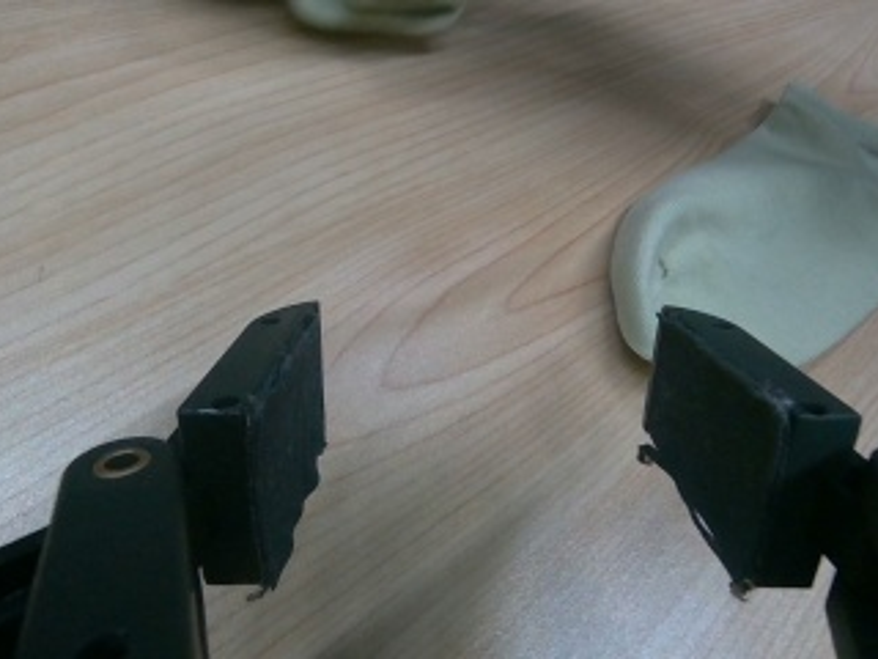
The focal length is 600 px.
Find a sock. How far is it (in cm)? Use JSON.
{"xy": [786, 234], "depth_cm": 18.8}
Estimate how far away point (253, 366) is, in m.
0.076
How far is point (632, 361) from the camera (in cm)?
15.1
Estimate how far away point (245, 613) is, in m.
0.100
